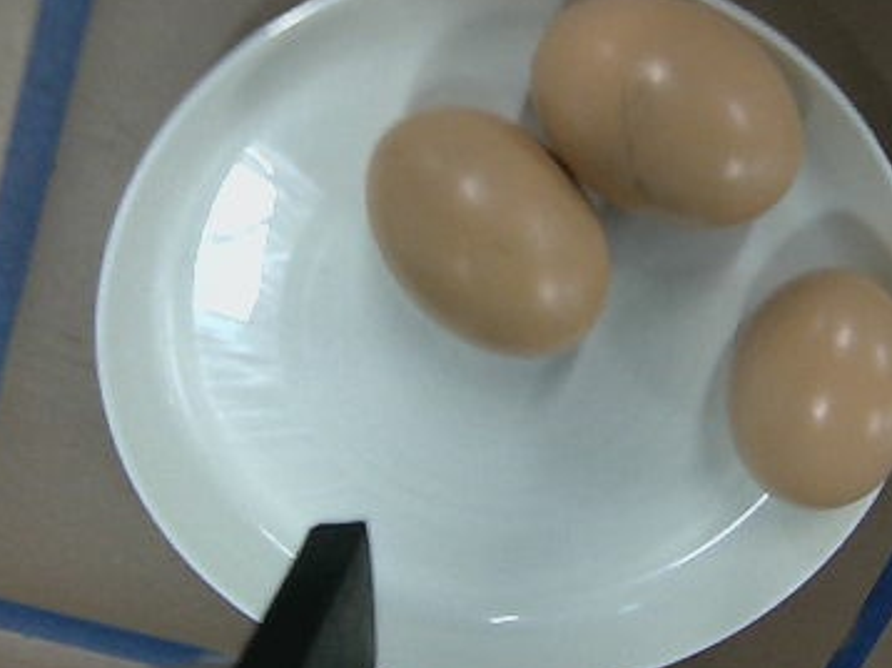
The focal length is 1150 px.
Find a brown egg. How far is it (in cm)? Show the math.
Location: (664, 103)
Edges: (533, 78), (800, 130)
Size in pixels = sqrt((800 - 533)^2 + (130 - 78)^2) = 272 px
True size ≈ 5.5 cm
Distance from the camera = focal length * true size / size in pixels = 1150 * 5.5 / 272 = 23.3 cm
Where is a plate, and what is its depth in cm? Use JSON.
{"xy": [574, 534], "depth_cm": 29.6}
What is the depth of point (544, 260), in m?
0.23
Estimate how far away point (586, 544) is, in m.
0.30
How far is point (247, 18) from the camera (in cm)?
24.4
